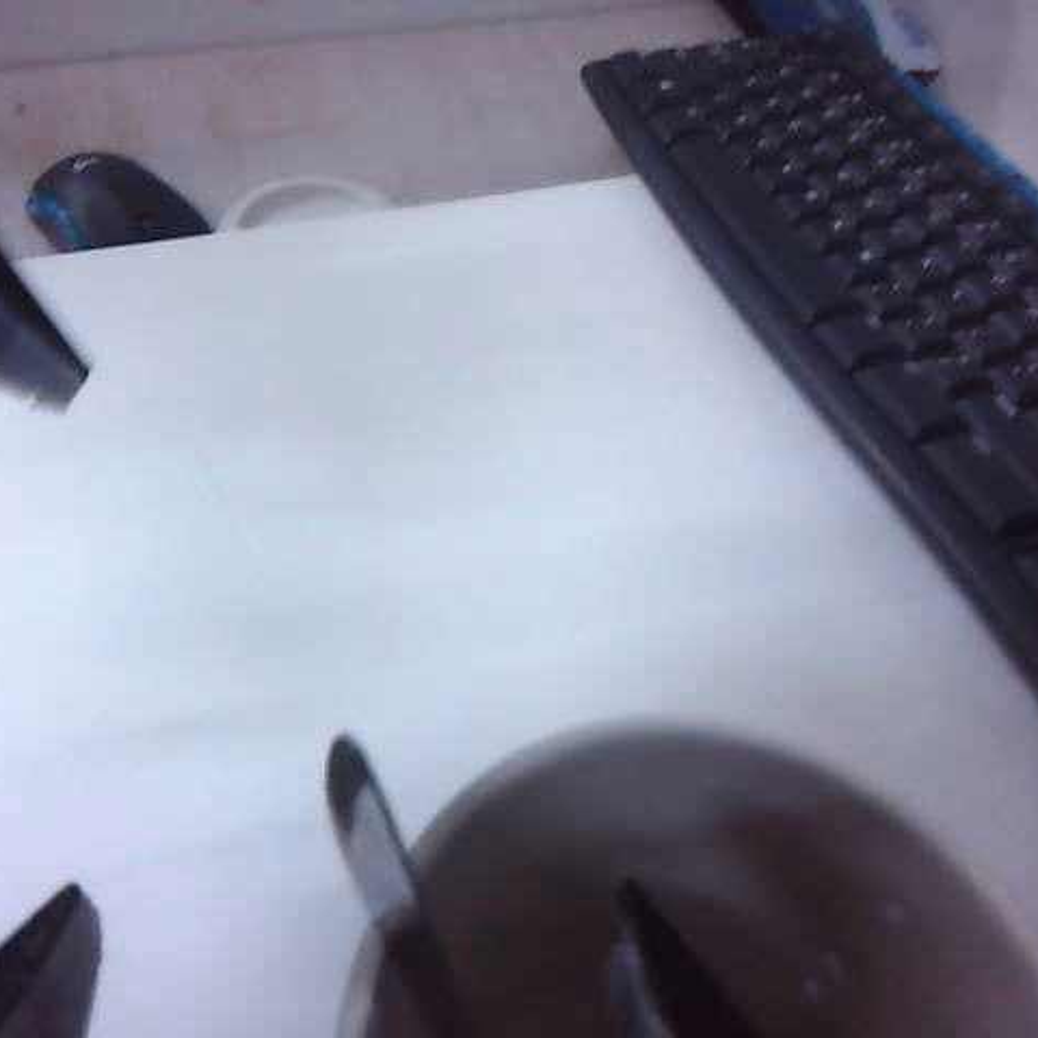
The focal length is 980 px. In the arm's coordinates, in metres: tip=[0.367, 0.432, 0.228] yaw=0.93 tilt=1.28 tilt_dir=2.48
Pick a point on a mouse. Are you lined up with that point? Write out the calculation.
Mouse: at (94, 200)
Spot straight below the gripper: (358, 973)
Offset right in the picture ≈ -0.151 m
Offset up in the picture ≈ 0.364 m
Picture right, in the arm's axes = (cos(yaw), sin(yaw)) = (cos(0.93), sin(0.93)) = (0.598, 0.802)
Picture up, in the arm's axes = (-sin(yaw), cos(yaw)) = (-0.802, 0.598)
Move = offset right × picture right + offset up × picture up = -0.151 × (0.598, 0.802) + 0.364 × (-0.802, 0.598) = (-0.382, 0.097) m
Goal = tip + move = (0.367, 0.432) + (-0.382, 0.097) = (-0.015, 0.529) m
Distance to move = √((-0.382)² + 0.097²) = 0.394 m
Lined up (within 0.02 m)? 0.394 ≥ 0.02, so no
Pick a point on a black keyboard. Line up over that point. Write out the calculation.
Black keyboard: at (939, 308)
Spot straight below the gripper: (358, 973)
Offset right in the picture ≈ 0.177 m
Offset up in the picture ≈ 0.247 m
Picture right, in the arm's axes = (cos(yaw), sin(yaw)) = (cos(0.93), sin(0.93)) = (0.598, 0.802)
Picture up, in the arm's axes = (-sin(yaw), cos(yaw)) = (-0.802, 0.598)
Move = offset right × picture right + offset up × picture up = 0.177 × (0.598, 0.802) + 0.247 × (-0.802, 0.598) = (-0.092, 0.290) m
Goal = tip + move = (0.367, 0.432) + (-0.092, 0.290) = (0.275, 0.722) m
Distance to move = √((-0.092)² + 0.290²) = 0.304 m
Lined up to begin with (within 0.02 m)? 0.304 ≥ 0.02, so no
